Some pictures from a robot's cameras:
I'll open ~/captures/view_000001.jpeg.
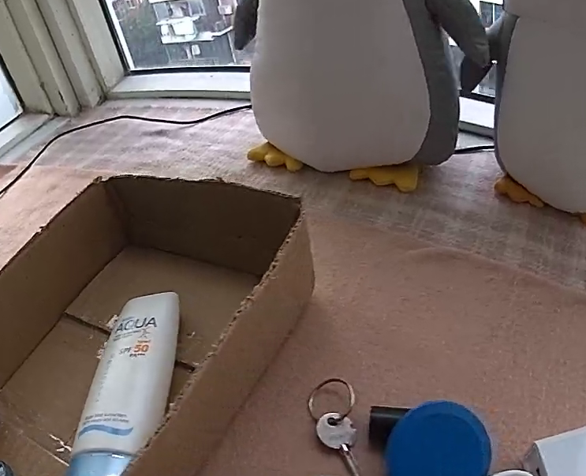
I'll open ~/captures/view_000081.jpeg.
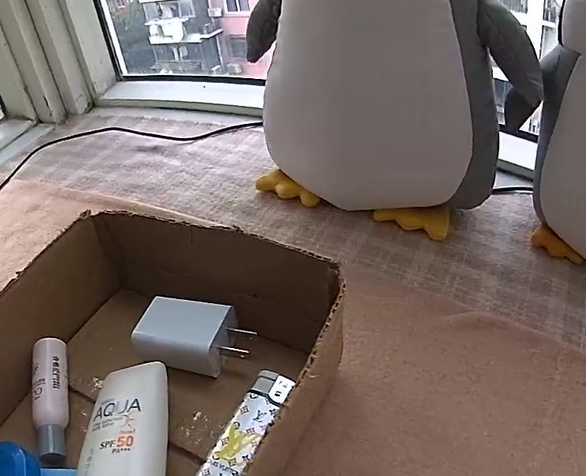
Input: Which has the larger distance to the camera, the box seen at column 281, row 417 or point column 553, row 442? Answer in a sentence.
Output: Of the box seen at column 281, row 417 and point column 553, row 442, the more remote from the camera is point column 553, row 442.
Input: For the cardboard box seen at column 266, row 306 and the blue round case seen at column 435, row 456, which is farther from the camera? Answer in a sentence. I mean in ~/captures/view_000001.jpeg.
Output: Of the pair the cardboard box seen at column 266, row 306 and the blue round case seen at column 435, row 456, the one farther out is the cardboard box.
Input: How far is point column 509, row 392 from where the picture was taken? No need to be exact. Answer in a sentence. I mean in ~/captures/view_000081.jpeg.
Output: In camera coordinates, point column 509, row 392 has a depth of 0.24 metres.
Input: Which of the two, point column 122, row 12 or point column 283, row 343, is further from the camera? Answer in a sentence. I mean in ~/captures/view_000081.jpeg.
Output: Of the pair point column 122, row 12 and point column 283, row 343, the one farther out is point column 122, row 12.
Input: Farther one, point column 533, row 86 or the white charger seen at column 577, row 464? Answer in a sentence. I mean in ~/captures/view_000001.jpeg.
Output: Of the two, point column 533, row 86 and the white charger seen at column 577, row 464, the farther is point column 533, row 86.
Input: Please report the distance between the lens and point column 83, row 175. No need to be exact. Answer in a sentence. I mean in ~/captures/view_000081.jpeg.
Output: Point column 83, row 175 is at a depth of 0.45 metres.
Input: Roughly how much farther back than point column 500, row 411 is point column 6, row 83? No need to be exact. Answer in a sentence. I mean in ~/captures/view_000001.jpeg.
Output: From the viewpoint, point column 6, row 83 is farther than point column 500, row 411 by approximately 0.36 metres.
